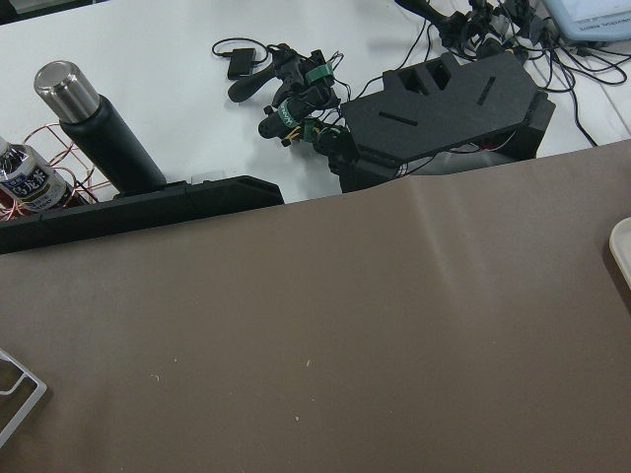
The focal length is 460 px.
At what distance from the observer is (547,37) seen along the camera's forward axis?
0.779 m

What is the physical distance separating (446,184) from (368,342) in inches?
8.55

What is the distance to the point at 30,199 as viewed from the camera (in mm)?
587

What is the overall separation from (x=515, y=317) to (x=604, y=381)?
0.315 feet

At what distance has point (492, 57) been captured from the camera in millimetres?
616

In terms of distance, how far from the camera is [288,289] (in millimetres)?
519

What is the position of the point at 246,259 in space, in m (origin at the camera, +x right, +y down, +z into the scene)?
(-0.082, 0.024, 0.544)

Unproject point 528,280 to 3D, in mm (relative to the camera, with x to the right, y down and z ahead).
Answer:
(227, 44, 488)

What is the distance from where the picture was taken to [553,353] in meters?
0.451

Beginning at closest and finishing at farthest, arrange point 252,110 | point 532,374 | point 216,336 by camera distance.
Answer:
point 532,374
point 216,336
point 252,110

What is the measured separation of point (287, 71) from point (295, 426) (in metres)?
0.513

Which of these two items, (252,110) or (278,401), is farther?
(252,110)

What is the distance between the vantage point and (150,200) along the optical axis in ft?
1.801

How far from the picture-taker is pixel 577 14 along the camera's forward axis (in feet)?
2.517

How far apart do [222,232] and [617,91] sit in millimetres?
660

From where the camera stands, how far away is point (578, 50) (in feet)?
2.538

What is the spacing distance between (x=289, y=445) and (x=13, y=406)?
30.8cm

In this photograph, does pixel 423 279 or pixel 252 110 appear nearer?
pixel 423 279

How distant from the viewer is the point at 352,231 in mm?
544

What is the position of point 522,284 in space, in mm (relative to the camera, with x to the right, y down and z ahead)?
(219, 48, 488)

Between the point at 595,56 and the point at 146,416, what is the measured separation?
86.3 centimetres

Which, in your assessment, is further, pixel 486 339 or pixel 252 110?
pixel 252 110

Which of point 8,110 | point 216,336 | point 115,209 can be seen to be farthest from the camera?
point 8,110
